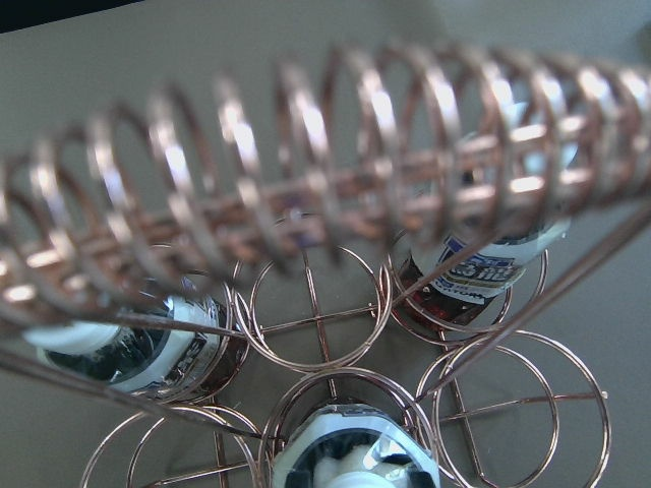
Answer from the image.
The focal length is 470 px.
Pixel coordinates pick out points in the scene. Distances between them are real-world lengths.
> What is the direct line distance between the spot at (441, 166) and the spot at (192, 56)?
Around 40.0 cm.
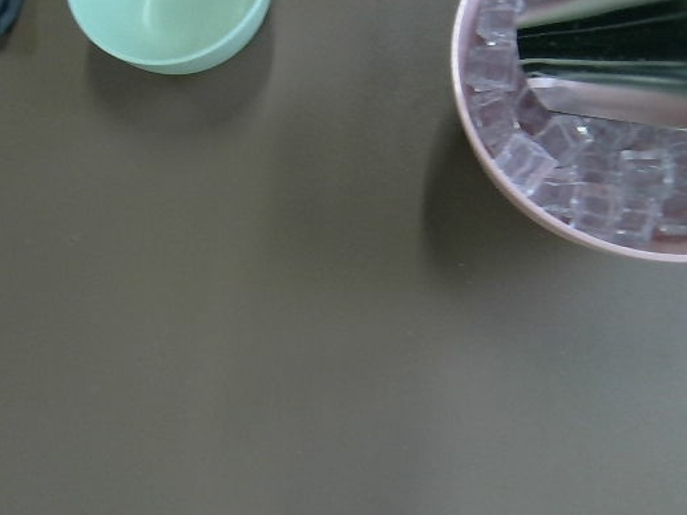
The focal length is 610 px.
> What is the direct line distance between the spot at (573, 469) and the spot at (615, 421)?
Around 3.7 cm.
